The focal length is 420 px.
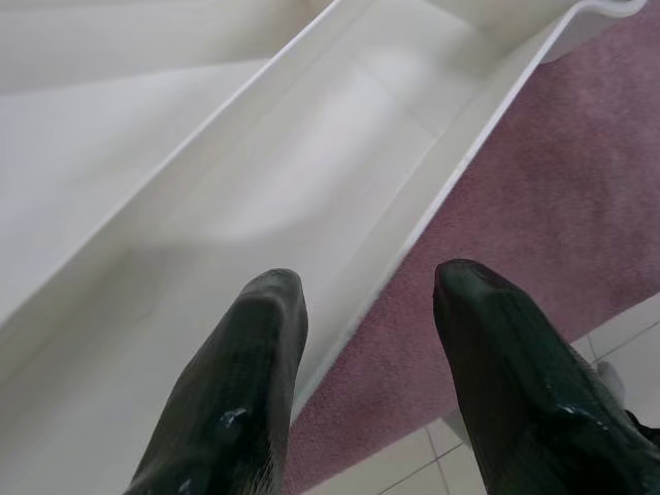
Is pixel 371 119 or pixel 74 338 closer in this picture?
pixel 74 338

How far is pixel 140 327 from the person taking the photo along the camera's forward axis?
14.3 centimetres

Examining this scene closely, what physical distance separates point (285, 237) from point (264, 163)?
0.033 m

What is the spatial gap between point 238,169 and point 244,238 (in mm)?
29

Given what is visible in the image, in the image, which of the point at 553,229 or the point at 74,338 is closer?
the point at 74,338

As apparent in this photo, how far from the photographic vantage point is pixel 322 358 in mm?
122

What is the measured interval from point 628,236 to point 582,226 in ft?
0.105

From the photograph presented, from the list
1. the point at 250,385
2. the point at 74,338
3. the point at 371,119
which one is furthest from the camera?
the point at 371,119

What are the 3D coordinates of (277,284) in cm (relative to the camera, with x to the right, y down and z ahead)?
(-1.2, 0.8, 8.5)

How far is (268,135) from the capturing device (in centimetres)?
17.6

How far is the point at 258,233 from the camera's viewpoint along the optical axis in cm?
16.5

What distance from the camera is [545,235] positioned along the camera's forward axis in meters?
0.196

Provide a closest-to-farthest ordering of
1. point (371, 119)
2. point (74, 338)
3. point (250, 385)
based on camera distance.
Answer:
point (250, 385)
point (74, 338)
point (371, 119)

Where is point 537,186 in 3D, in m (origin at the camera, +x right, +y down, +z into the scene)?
(0.096, -0.028, 0.200)

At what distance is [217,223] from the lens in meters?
0.163

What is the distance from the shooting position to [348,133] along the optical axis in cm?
18.6

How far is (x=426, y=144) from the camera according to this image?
0.191m

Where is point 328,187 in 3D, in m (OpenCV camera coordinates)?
(-0.003, -0.024, 0.176)

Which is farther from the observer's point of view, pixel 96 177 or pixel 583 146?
pixel 583 146

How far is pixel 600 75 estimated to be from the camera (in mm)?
233

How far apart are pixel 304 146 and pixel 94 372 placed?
115 millimetres

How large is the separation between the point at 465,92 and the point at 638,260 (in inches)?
4.92

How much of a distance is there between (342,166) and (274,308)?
11.5cm
